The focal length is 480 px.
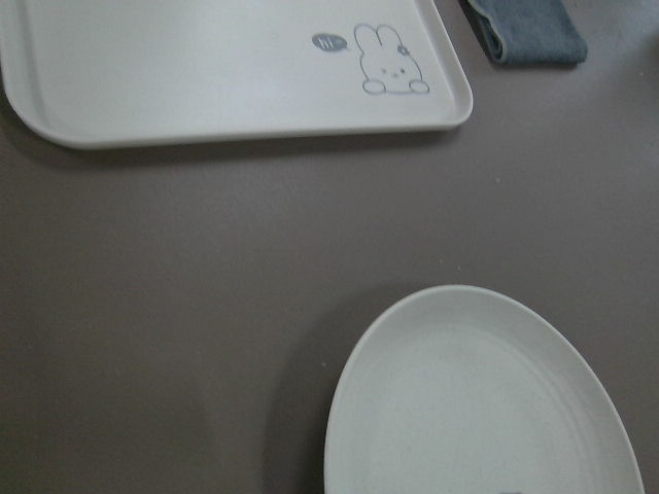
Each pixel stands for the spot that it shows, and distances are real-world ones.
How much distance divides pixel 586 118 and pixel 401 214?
0.245 metres

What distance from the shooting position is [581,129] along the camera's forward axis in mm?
431

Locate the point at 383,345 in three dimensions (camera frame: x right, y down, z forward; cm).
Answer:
(2.9, 5.2, 26.1)

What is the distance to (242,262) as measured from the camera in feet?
0.871

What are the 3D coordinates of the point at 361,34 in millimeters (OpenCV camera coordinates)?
(24, -165, 366)

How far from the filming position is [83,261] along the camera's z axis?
23.5cm

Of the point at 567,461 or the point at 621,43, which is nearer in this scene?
the point at 567,461

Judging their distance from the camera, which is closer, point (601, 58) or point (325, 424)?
point (325, 424)

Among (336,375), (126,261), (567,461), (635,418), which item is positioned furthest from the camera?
(635,418)

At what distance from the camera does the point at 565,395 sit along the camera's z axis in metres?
0.304

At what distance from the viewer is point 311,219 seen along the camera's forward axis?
292 mm

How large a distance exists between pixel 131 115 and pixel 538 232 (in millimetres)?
292

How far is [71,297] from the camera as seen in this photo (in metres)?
0.227

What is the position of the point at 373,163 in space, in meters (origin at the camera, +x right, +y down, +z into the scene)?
(0.029, -0.059, 0.326)

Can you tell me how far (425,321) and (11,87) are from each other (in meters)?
0.253

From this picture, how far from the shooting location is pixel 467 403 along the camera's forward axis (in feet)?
0.926

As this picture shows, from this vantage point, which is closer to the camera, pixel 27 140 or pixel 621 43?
pixel 27 140

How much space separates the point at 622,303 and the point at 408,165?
7.96 inches

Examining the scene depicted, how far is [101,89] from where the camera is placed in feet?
0.886

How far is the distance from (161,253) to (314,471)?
136 mm

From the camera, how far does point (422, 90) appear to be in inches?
14.52

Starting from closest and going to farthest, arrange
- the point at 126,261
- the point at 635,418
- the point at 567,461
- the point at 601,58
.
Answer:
the point at 126,261, the point at 567,461, the point at 635,418, the point at 601,58

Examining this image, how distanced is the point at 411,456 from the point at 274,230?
0.146 metres
